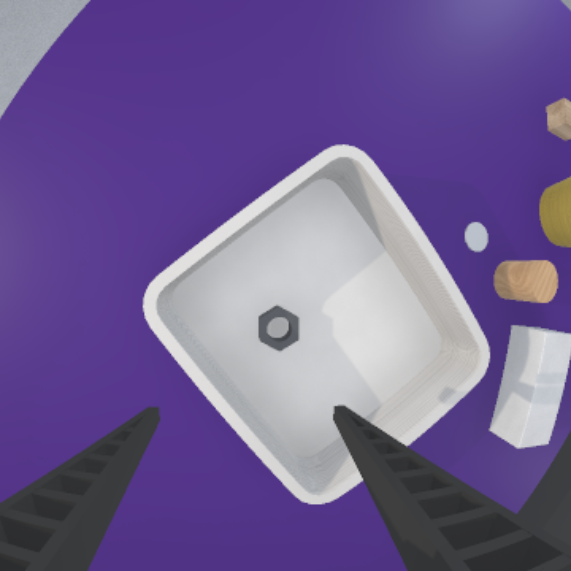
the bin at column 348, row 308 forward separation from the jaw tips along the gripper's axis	11.9 cm
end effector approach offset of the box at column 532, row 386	8.5 cm
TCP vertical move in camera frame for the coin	up
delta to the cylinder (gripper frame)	20.4 cm to the right, 4.9 cm up, 8.4 cm forward
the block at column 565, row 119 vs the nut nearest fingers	the nut
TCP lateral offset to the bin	7.1 cm to the right
